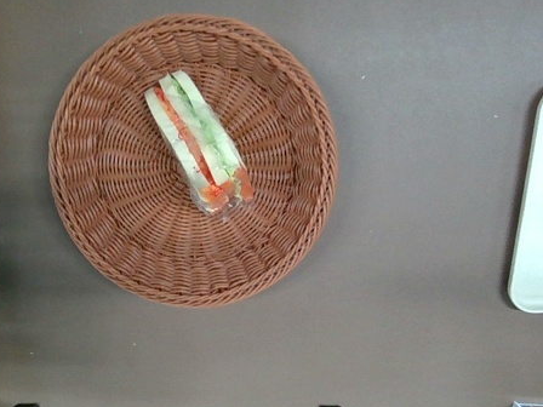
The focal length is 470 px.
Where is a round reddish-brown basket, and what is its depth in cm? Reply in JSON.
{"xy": [107, 207], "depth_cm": 53.2}
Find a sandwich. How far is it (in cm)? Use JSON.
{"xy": [196, 145], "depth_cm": 42.7}
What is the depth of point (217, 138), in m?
0.419
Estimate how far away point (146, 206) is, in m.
0.528
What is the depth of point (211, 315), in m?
0.583
